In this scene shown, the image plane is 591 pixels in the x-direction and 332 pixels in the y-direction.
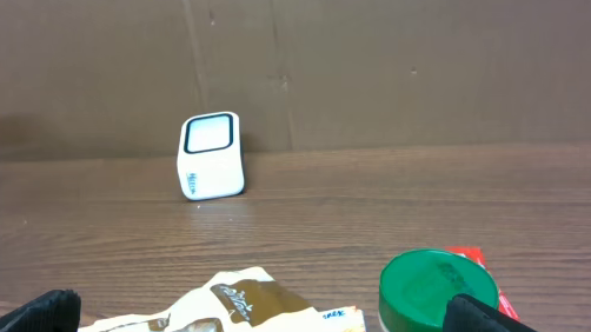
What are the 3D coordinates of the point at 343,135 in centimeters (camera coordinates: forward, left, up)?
(62.8, -7.6, 4.8)

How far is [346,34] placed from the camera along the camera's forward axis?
0.56m

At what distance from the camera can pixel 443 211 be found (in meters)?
0.44

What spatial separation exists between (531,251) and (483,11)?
0.32m

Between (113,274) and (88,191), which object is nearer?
(113,274)

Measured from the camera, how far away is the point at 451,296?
0.712 feet

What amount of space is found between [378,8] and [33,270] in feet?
1.82

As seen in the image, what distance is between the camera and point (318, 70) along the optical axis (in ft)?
1.93

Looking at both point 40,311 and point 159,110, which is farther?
point 159,110

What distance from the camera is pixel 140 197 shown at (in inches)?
22.34

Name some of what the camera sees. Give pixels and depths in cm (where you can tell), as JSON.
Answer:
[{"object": "cardboard wall", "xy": [360, 44], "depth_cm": 56.1}, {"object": "green-lidded jar", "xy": [437, 316]}]

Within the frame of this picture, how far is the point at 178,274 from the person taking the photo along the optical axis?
39.2 centimetres

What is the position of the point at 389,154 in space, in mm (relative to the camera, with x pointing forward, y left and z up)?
(598, -142, 17)

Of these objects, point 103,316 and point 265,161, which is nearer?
point 103,316

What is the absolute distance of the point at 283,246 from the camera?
418mm

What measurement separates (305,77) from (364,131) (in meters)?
0.13

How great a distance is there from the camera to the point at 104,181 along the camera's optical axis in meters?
0.64

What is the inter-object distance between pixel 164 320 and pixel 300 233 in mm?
173
